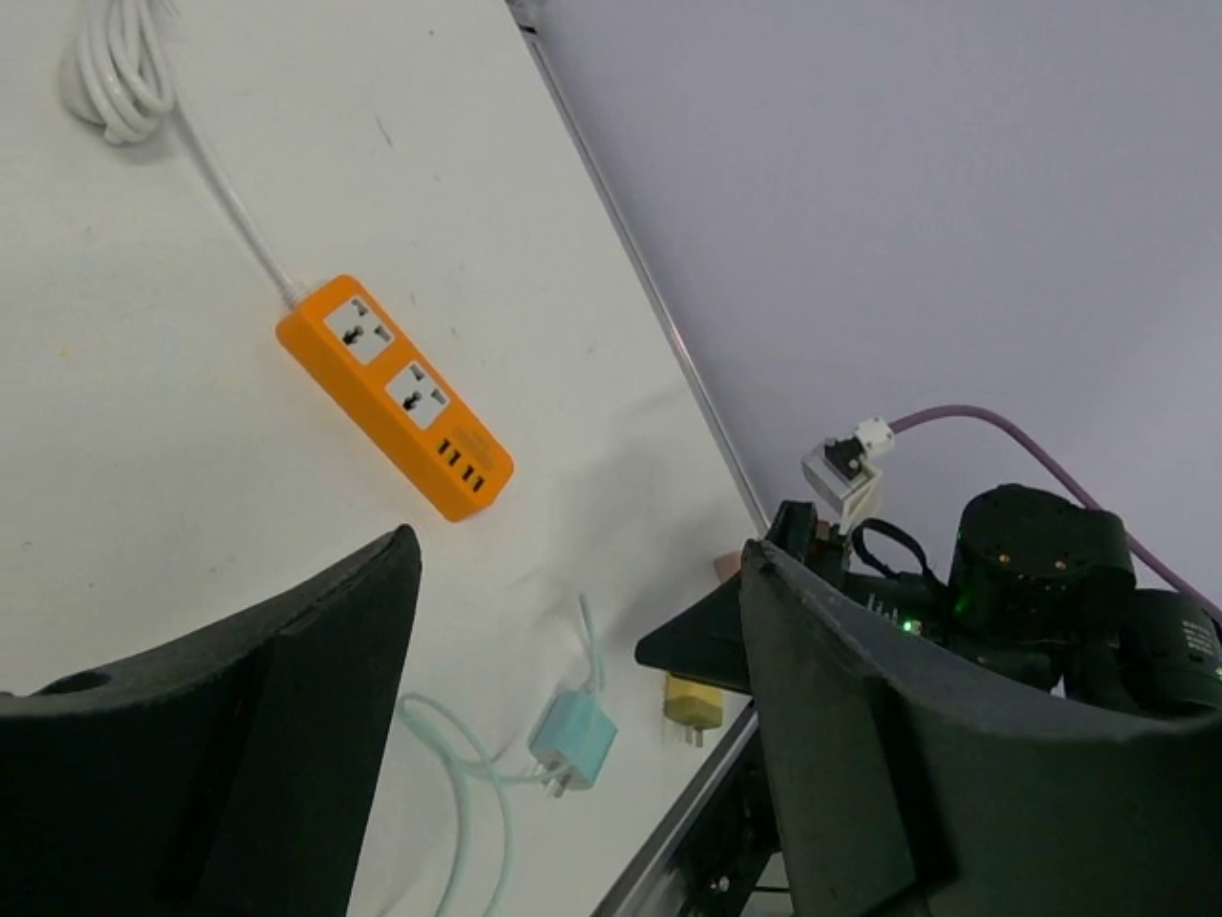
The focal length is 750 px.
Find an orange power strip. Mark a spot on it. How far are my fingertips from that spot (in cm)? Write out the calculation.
Where the fingertips would meet: at (578, 552), depth ≈ 14.9 cm
Orange power strip: at (340, 335), depth ≈ 41.8 cm
Forward = object depth − fingertip depth = 41.8 − 14.9 = 26.9 cm
Right of the fingertips ≈ -14.4 cm
Down from the fingertips ≈ -8.9 cm
Straight-line distance = √(forward² + right² + down²) = √(26.9² + (-14.4)² + (-8.9)²) = 31.8 cm
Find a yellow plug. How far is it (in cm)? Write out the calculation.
Position in the image: (694, 705)
Edges: (664, 703), (722, 721)
Span in the image = √((722 − 664)² + (721 − 703)²) = 61 px
True span ≈ 4.6 cm
Distance from the camera = focal length × true span / span in the image = 750 × 4.6 / 61 = 56.6 cm
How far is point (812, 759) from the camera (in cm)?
9.7
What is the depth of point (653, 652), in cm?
40.9
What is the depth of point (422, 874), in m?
0.384
